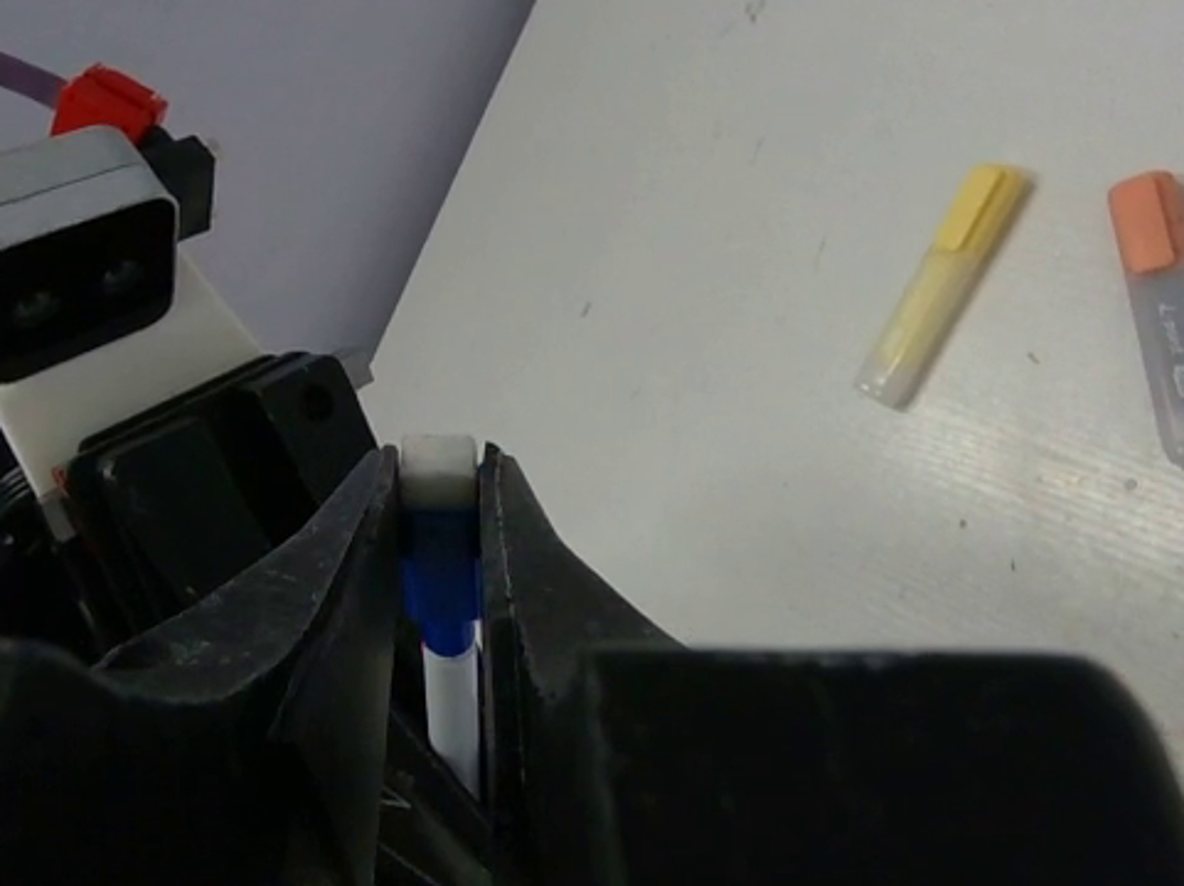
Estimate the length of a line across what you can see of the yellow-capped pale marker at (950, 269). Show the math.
True size ≈ 11.7 cm
Endpoints: (879, 399), (1008, 166)
Size in the image = √((1008 - 879)² + (399 - 166)²) = 266 px
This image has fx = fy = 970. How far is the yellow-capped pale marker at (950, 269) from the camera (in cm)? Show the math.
Distance = focal length × true size / size in the image = 970 × 11.7 / 266 = 42.7 cm
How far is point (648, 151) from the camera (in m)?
0.628
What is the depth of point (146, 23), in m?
0.689
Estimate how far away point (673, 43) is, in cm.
64.2
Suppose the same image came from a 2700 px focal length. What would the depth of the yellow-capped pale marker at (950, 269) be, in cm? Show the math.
Distance = focal length × true size / size in the image = 2700 × 11.7 / 266 = 118.8 cm
